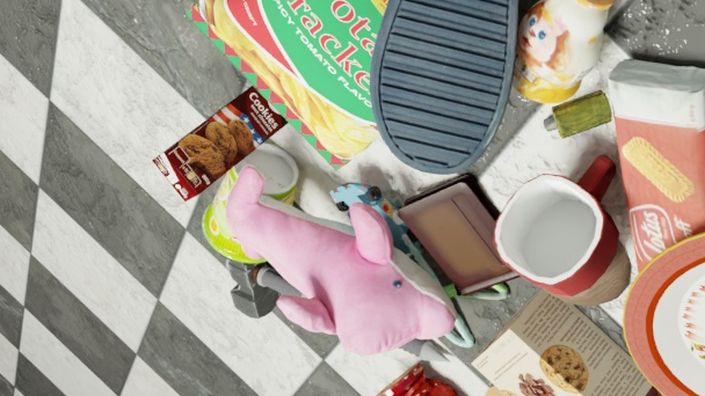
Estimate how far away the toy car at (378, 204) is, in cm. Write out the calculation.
Endpoints: (329, 192), (420, 253)
True span ≈ 11.0 cm
Span in the image = √((420 − 329)² + (253 − 192)²) = 110 px
Focal length ≈ 1060 px
Distance = focal length × true span ÷ span in the image = 1060 × 11.0 ÷ 110 = 106.0 cm
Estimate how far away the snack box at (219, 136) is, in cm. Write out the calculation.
Endpoints: (170, 183), (269, 105)
True span ≈ 12.5 cm
Span in the image = √((269 − 170)² + (183 − 105)²) = 126 px
Distance = focal length × true span ÷ span in the image = 1060 × 12.5 ÷ 126 = 105.2 cm
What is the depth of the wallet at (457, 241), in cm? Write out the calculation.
Endpoints: (433, 187), (481, 289)
True span ≈ 10.8 cm
Span in the image = √((481 − 433)² + (289 − 187)²) = 113 px
Distance = focal length × true span ÷ span in the image = 1060 × 10.8 ÷ 113 = 101.3 cm
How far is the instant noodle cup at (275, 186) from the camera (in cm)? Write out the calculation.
Endpoints: (281, 148), (223, 257)
True span ≈ 13.4 cm
Span in the image = √((281 − 223)² + (257 − 148)²) = 123 px
Distance = focal length × true span ÷ span in the image = 1060 × 13.4 ÷ 123 = 115.5 cm
